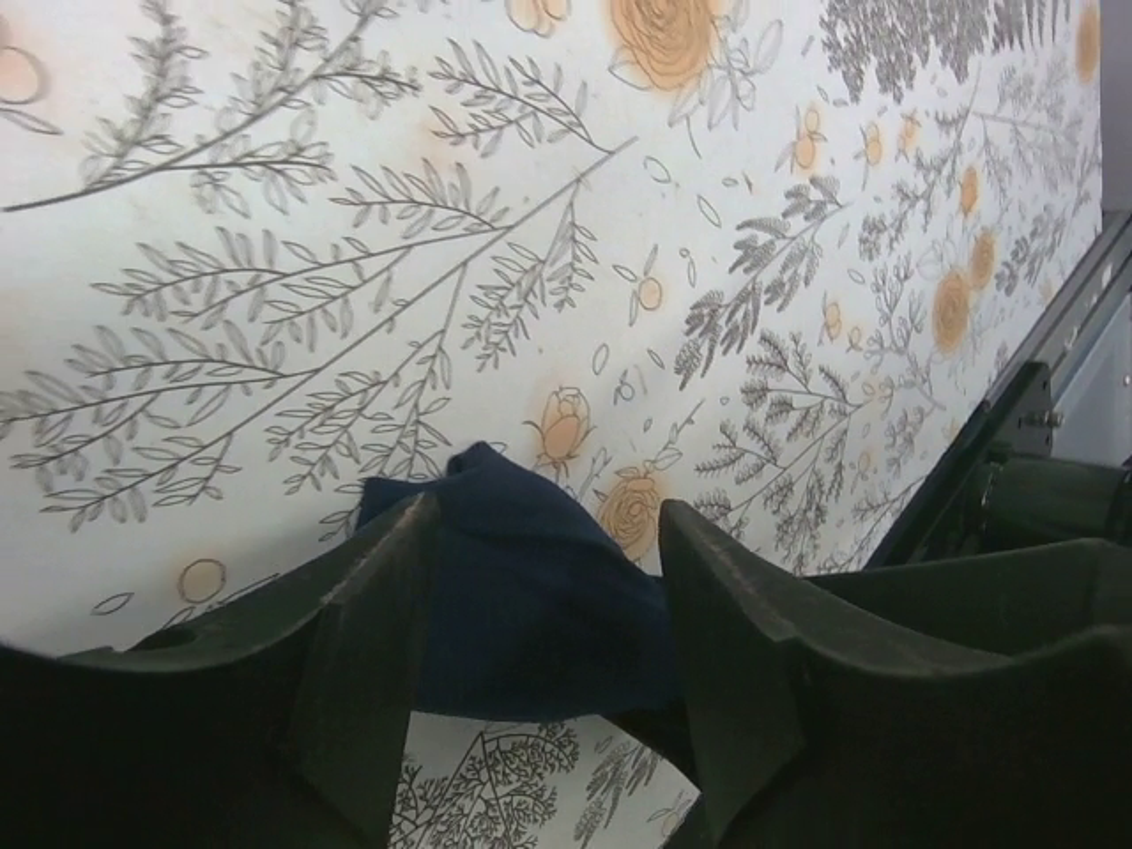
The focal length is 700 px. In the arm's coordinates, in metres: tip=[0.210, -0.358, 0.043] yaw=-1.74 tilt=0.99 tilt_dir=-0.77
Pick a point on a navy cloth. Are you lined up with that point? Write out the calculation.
Navy cloth: at (549, 627)
Going straight down, the gripper lands at: (516, 506)
Gap right in the image ≈ 0.005 m
Gap up in the image ≈ -0.028 m
Image right, in the arm's axes = (cos(yaw), sin(yaw)) = (cos(-1.74), sin(-1.74)) = (-0.168, -0.986)
Image up, in the arm's axes = (-sin(yaw), cos(yaw)) = (0.986, -0.168)
Move = gap right × image right + gap up × image up = 0.005 × (-0.168, -0.986) + (-0.028) × (0.986, -0.168) = (-0.028, 0.000) m
Target = tip + move = (0.210, -0.358) + (-0.028, 0.000) = (0.182, -0.358) m
Length of the move = √((-0.028)² + 0.000²) = 0.028 m
Lined up (within 0.02 m)? 0.028 ≥ 0.02, so no
